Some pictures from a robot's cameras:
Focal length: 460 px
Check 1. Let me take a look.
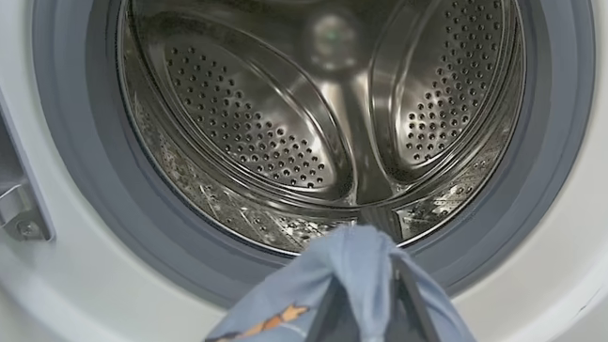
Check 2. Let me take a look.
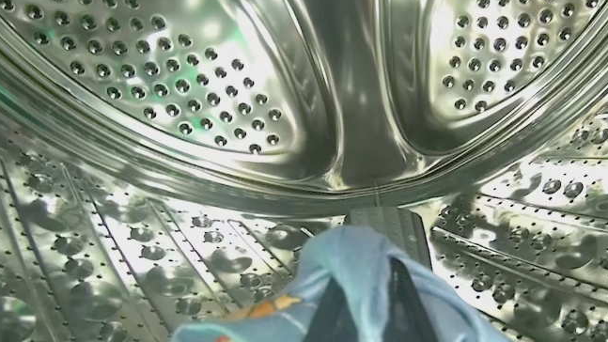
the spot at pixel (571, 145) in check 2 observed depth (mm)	296
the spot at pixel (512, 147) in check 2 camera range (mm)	327
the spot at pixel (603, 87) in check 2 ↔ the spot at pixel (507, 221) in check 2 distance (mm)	113
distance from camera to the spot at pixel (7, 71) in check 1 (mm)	284
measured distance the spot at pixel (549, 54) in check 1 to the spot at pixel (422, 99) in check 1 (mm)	368
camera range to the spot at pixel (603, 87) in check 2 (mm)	287
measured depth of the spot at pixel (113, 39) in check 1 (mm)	314
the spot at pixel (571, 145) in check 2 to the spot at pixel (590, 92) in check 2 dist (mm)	39
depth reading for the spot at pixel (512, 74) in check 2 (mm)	310
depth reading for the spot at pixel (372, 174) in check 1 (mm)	664
